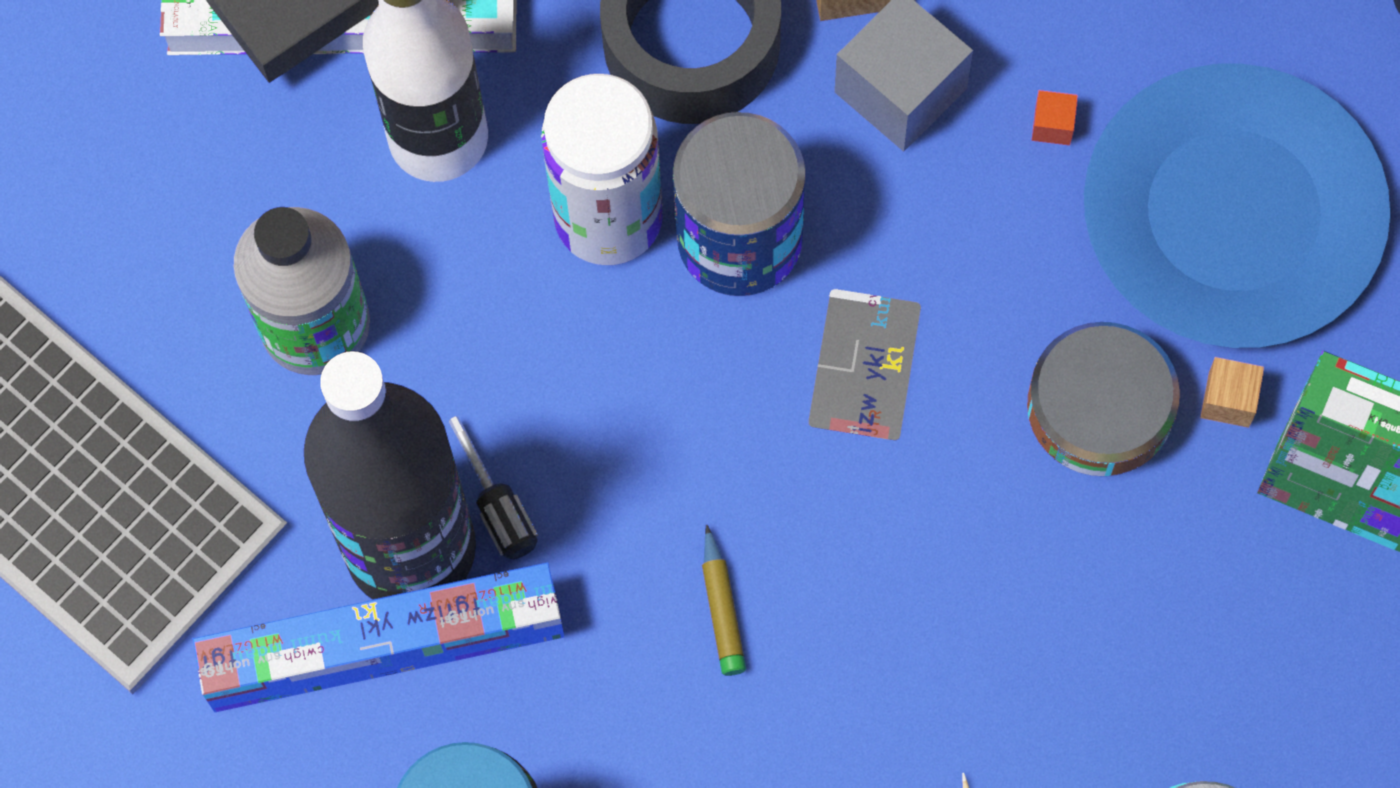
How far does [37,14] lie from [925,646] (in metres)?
0.661

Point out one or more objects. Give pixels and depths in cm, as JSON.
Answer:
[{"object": "cube", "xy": [1232, 392], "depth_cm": 194.7}, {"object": "jar", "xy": [603, 169], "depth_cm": 187.0}]

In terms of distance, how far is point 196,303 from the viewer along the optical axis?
2.004 metres

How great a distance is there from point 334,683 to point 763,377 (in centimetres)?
30.5

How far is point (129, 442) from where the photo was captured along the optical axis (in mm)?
1959

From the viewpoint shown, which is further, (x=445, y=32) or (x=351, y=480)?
(x=445, y=32)

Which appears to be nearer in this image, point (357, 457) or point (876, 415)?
point (357, 457)

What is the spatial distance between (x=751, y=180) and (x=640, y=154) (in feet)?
0.228

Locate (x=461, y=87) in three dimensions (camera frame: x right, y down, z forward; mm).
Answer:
(-135, -173, 1920)

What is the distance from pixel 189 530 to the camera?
1942 millimetres

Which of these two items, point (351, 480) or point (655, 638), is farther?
point (655, 638)

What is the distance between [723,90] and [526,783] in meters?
0.458

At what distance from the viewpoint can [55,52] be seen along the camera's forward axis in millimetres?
2055

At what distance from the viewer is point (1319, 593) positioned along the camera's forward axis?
193.9 centimetres

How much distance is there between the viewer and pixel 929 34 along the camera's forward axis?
6.526ft

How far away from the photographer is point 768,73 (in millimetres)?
2029

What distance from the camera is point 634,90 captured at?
6.179ft

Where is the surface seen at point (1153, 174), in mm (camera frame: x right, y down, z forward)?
(269, -130, 2015)
